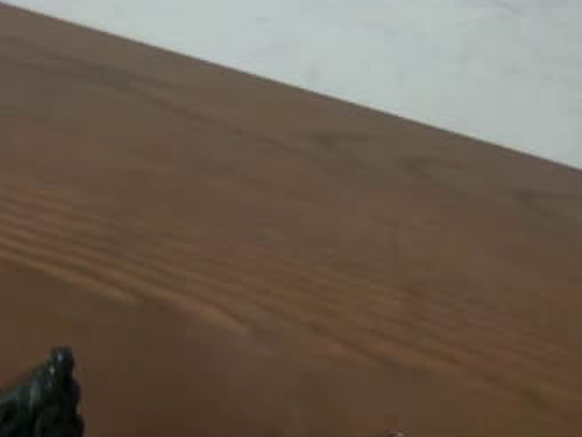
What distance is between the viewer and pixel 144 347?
0.30 metres

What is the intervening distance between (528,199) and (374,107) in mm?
190

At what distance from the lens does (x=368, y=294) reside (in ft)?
1.21

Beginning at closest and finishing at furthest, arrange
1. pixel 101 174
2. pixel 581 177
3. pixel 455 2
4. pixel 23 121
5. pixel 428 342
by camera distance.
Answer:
1. pixel 428 342
2. pixel 101 174
3. pixel 23 121
4. pixel 455 2
5. pixel 581 177

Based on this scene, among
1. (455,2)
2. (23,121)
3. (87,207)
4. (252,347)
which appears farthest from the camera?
(455,2)

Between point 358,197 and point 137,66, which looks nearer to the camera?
point 358,197

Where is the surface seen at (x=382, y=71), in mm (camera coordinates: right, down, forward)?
(96, -153, 586)

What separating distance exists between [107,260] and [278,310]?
0.10 m

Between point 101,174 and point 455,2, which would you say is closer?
point 101,174

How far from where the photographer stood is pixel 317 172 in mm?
476

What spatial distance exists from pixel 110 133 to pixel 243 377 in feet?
0.80

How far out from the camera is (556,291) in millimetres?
412

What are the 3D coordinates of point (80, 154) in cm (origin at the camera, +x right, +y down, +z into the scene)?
(-14.8, -4.6, 42.8)

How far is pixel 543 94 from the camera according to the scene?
57.0cm

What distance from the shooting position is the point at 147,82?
54.5 cm

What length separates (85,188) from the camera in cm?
39.9

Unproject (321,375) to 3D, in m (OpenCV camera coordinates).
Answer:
(0.017, 0.083, 0.309)

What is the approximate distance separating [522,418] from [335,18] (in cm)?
41.1

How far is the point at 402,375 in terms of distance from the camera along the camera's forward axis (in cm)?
31.9

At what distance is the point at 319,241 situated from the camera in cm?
40.3

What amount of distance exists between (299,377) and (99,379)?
9.6 cm

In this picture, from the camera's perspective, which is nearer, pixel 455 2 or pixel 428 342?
pixel 428 342

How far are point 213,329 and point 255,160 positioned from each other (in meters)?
0.18
